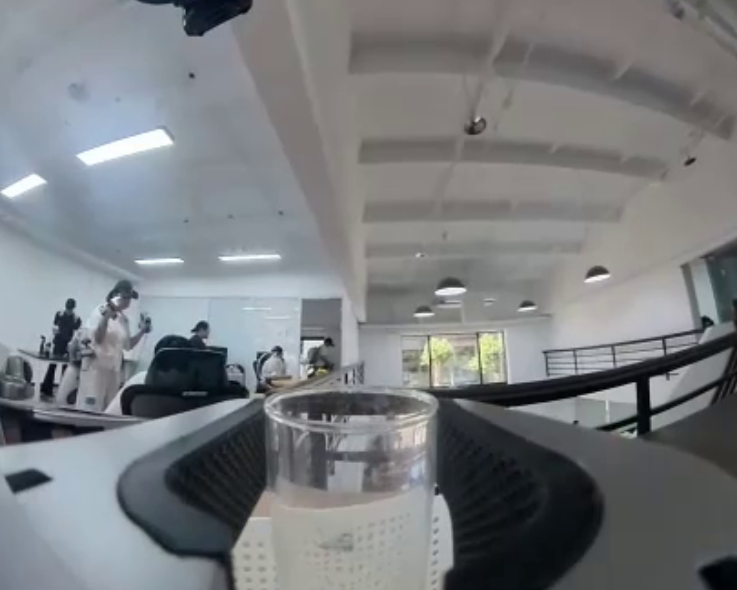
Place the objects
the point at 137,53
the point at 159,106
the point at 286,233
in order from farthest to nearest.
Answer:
the point at 286,233
the point at 159,106
the point at 137,53

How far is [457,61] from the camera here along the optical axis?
192.3 centimetres

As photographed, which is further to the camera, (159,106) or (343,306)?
(343,306)

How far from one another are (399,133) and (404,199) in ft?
4.776

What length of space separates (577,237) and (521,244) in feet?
4.701

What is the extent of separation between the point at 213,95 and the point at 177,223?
3.489 meters

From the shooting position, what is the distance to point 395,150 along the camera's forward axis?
3.272m

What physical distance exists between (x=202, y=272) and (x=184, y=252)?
0.655m

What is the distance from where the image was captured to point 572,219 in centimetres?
442.8

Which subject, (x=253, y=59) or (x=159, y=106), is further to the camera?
(x=159, y=106)

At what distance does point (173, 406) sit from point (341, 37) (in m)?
2.657

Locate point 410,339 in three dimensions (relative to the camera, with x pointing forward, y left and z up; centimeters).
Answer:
(648.0, -98.4, -105.3)

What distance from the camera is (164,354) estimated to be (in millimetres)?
955

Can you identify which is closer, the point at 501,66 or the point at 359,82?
the point at 501,66

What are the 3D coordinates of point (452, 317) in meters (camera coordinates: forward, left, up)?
(6.521, -1.998, -0.556)

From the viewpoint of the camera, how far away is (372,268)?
6.469 m

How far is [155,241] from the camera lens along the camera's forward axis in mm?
5274

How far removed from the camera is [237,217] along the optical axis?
4785 millimetres

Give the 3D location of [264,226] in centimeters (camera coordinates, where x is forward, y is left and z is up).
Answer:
(517.8, 206.5, 134.6)

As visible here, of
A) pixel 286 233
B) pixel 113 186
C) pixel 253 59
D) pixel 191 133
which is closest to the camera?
pixel 253 59

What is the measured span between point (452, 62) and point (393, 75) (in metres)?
0.589

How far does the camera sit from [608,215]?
14.267ft

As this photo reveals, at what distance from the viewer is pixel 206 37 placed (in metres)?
1.577
